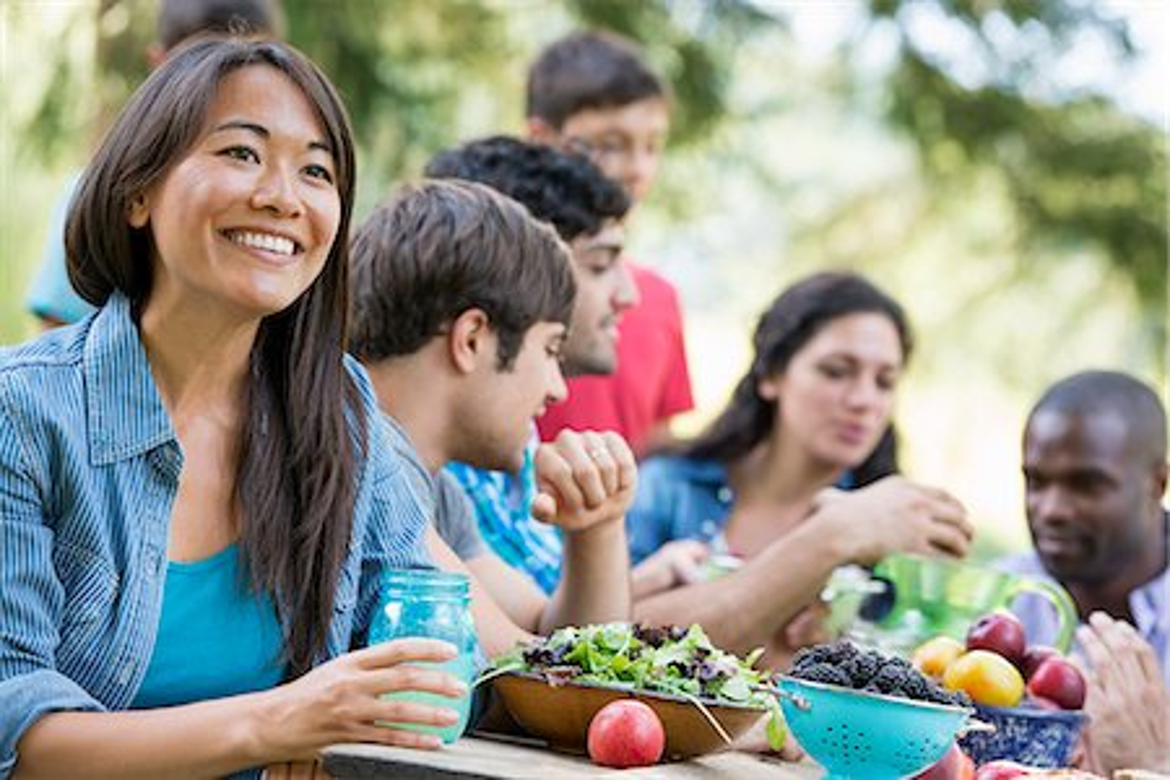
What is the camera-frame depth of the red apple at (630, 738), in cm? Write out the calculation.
Opposite edges: (587, 733), (665, 733)
True span parallel to the image plane ≈ 9.9 cm
Apparent span = 665 − 587 = 78 px
Focal length ≈ 2040 px
Depth = focal length × true span / apparent span = 2040 × 9.9 / 78 = 258.9 cm
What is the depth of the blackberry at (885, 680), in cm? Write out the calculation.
Opposite edges: (870, 680), (904, 680)
True span parallel to the image plane ≈ 4.3 cm
Apparent span = 904 − 870 = 34 px
Depth = focal length × true span / apparent span = 2040 × 4.3 / 34 = 258.0 cm
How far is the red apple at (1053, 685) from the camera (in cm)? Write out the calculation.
Opposite edges: (1027, 682), (1086, 682)
True span parallel to the image plane ≈ 9.3 cm
Apparent span = 1086 − 1027 = 59 px
Depth = focal length × true span / apparent span = 2040 × 9.3 / 59 = 321.6 cm
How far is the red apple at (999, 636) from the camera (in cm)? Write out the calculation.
Opposite edges: (969, 628), (1026, 648)
True span parallel to the image plane ≈ 10.0 cm
Apparent span = √((1026 − 969)² + (648 − 628)²) = 60 px
Depth = focal length × true span / apparent span = 2040 × 10.0 / 60 = 340.0 cm
